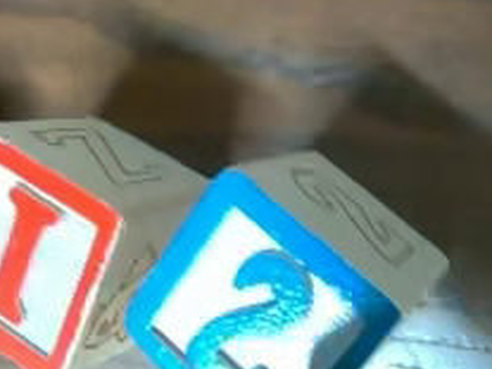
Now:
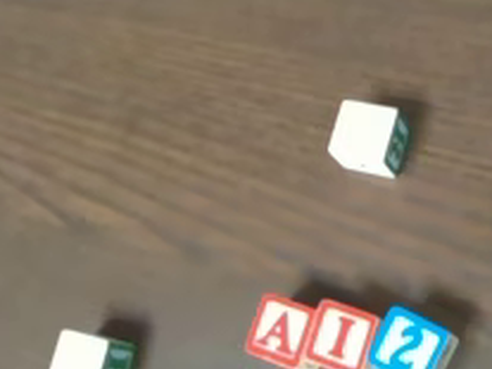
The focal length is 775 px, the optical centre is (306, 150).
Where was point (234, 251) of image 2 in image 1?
out of view
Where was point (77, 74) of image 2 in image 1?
out of view
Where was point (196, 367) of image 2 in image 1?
out of view
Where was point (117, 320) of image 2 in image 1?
out of view
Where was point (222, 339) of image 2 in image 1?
out of view
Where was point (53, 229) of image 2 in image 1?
out of view
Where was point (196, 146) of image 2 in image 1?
out of view
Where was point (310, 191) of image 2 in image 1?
out of view
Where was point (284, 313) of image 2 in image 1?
out of view
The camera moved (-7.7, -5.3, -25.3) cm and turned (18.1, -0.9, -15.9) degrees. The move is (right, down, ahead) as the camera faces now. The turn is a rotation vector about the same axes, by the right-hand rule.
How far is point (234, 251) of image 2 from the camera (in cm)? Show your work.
In image 1: out of view, so can't triangulate
Depth by eye ≈ 43.2 cm
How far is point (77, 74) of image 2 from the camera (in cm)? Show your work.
In image 1: out of view, so can't triangulate
Depth by eye ≈ 51.3 cm
